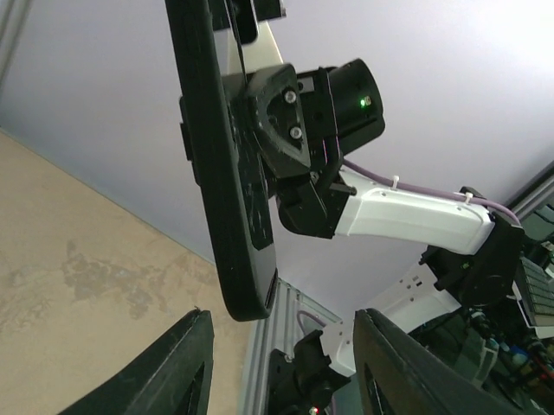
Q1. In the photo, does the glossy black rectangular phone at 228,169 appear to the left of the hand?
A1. Yes

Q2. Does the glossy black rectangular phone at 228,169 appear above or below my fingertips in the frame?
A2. Above

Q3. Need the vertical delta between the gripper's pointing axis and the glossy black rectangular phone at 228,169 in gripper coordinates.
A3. Up by 4.0 cm

